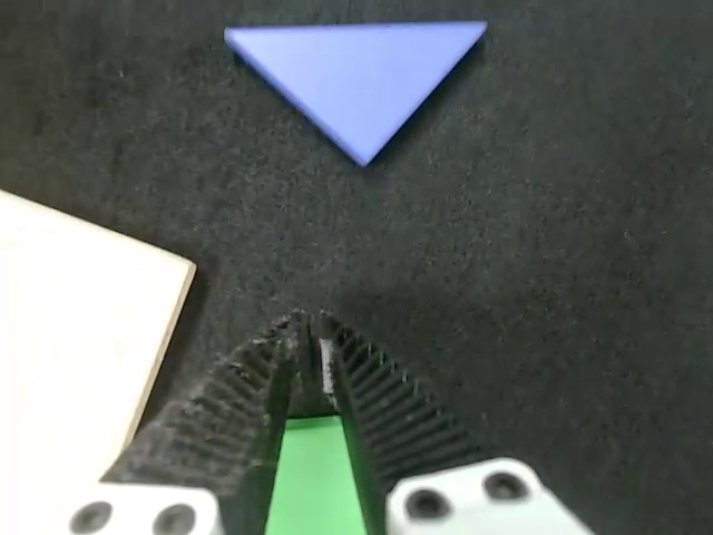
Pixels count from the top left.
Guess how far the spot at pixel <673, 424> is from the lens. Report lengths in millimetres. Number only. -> 150
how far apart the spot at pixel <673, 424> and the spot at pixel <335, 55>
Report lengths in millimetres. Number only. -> 143
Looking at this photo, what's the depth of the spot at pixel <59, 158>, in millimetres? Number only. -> 132
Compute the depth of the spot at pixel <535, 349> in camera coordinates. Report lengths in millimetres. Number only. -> 145
